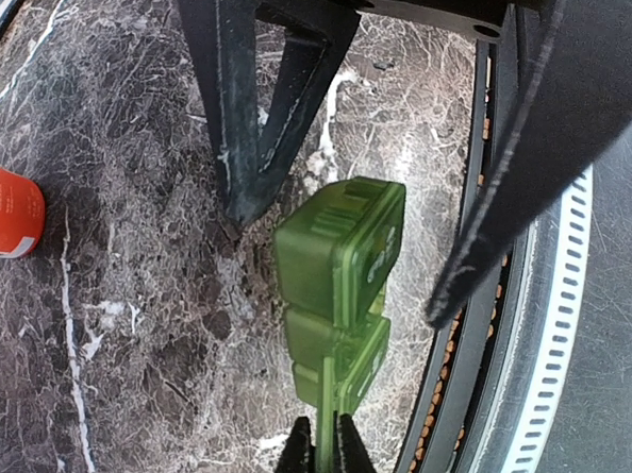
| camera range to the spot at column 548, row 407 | 21.7 centimetres |
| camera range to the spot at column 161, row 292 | 19.5 centimetres |
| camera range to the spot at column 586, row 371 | 22.5 centimetres |
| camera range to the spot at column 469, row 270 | 6.6 centimetres |
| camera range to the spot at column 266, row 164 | 10.7 centimetres |
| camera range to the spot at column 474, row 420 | 21.1 centimetres |
